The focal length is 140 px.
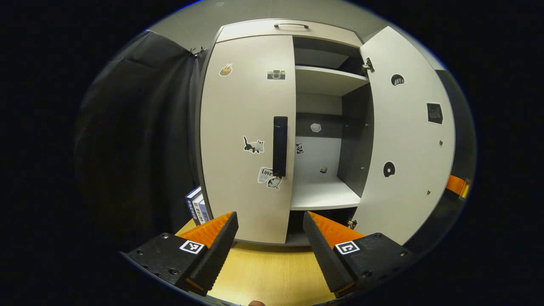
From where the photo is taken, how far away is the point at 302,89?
0.494m

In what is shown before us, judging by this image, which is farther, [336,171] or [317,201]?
[336,171]

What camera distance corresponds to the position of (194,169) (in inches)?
34.91

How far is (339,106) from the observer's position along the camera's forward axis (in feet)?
1.776

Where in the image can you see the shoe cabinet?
(263, 32)

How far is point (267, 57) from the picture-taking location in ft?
0.903

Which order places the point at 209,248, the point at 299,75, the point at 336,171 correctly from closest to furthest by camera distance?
the point at 209,248
the point at 299,75
the point at 336,171

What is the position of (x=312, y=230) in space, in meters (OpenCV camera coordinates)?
(0.039, 0.082, 0.106)

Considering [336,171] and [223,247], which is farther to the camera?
[336,171]

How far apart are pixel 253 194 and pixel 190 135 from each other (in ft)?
2.519

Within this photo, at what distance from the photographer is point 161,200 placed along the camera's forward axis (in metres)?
0.553

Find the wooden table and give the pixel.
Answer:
(267, 272)

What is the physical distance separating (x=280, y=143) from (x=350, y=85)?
1.219 feet

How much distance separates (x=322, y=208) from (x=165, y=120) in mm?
925

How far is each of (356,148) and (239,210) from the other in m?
0.468

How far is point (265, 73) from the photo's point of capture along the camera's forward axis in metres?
0.288

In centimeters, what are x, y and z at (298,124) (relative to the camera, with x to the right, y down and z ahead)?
(11.6, -15.2, 58.3)

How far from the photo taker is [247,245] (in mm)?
512

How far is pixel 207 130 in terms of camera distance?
1.095ft
